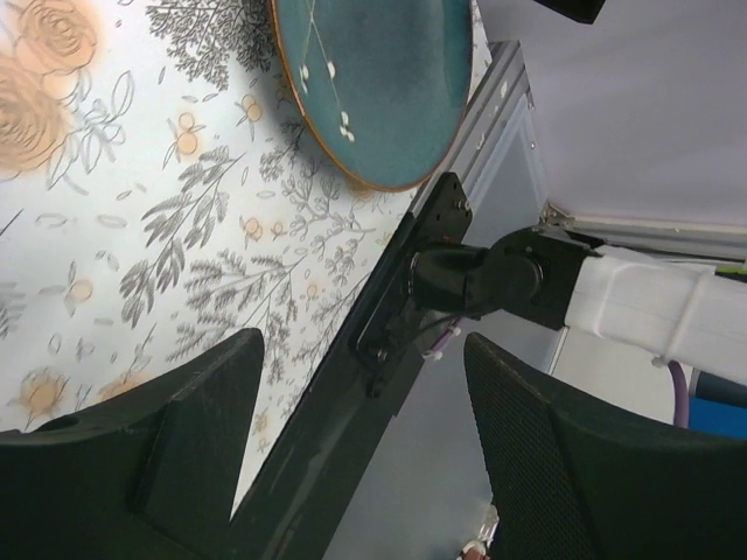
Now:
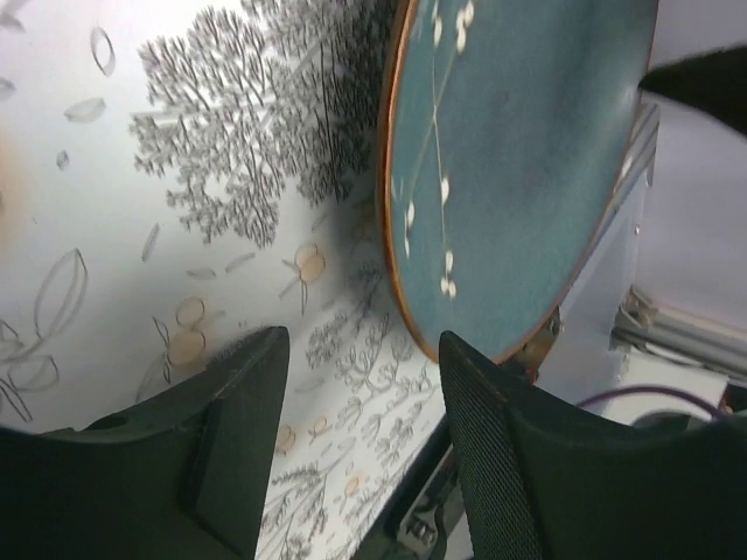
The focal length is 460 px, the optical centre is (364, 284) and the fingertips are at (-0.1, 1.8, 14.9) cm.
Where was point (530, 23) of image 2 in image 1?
out of view
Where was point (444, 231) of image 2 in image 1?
[336, 97]
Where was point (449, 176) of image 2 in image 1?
[333, 61]
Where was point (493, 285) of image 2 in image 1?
[385, 143]
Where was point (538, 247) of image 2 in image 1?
[418, 124]
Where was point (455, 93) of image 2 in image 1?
[324, 7]
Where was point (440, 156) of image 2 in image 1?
[322, 46]
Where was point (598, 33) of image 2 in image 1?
out of view
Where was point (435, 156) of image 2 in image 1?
[318, 45]
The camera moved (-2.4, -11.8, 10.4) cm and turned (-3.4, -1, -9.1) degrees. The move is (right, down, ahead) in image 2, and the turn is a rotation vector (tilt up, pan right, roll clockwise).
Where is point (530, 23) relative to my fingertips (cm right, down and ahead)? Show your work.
In image 1: out of view, so can't triangulate
Depth ≈ 18.4 cm
Right of the camera ≈ 6.7 cm
Down from the camera ≈ -10.6 cm
Offset = (right, down, depth) - fingertips = (6.7, -10.6, 18.4) - (-0.1, 1.8, 14.9) = (6.8, -12.4, 3.5) cm
Would the fingertips close on that exact spot? no
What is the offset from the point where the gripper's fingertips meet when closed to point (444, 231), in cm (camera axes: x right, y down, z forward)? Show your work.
In image 1: (336, 97)
Lens distortion: small
With the camera's turn undone = (336, 97) rotated by (3.4, 1, 9.1) degrees = (376, 63)
Disparity in y = 63 - 231 = -168 px
Pixels from centre = 63 - 284 = -221 px
Depth = (focal length * move down - pixels from centre * move ahead) / disparity = (460 * (-11.8) - (-221) * 10.4) / (-168) = (-5428 - (-2298.4)) / (-168) = -3129.6 / (-168) = 18.6 cm
Right of the camera = (x - centre x) * depth / focal length = (444 - 364) * 18.6 / 460 = 3.2 cm
Down from the camera = (y - centre y) * depth / focal length = (231 - 284) * 18.6 / 460 = -2.1 cm
Offset = (right, down, depth) - fingertips = (3.2, -2.1, 18.6) - (-0.1, 1.8, 14.9) = (3.3, -3.9, 3.7) cm
Would the fingertips close on that exact spot? no
